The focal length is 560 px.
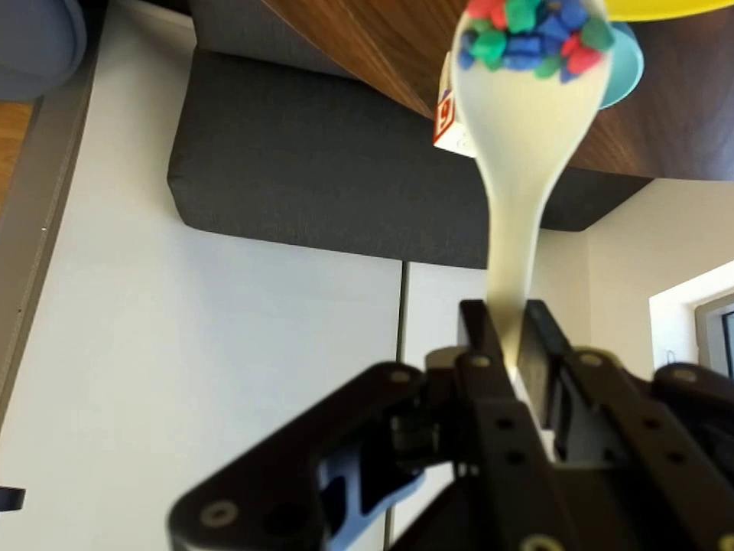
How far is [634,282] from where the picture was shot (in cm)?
146.2

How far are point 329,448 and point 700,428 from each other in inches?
2.97

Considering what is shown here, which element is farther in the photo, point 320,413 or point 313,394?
point 313,394

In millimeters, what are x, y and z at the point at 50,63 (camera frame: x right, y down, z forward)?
(-828, -554, 1525)

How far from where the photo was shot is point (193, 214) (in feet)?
5.022

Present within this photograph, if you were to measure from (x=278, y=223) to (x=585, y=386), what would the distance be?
142.5 cm

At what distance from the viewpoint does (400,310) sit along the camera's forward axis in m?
1.618

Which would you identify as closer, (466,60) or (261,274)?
(466,60)

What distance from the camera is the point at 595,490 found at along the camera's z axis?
0.288 feet

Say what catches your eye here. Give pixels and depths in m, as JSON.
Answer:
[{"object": "white spoon", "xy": [518, 154], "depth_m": 0.152}]

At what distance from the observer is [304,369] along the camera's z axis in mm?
1551

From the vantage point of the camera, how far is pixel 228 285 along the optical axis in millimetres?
1607

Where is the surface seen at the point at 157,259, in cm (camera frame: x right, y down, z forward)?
(-58.4, -4.6, 161.1)

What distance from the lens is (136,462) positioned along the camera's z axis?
1.452 meters

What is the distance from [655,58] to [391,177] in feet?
3.443

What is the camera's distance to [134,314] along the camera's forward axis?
1.560 m

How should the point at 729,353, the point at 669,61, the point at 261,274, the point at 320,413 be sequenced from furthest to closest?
the point at 261,274
the point at 729,353
the point at 669,61
the point at 320,413

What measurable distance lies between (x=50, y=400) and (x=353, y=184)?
0.948 metres
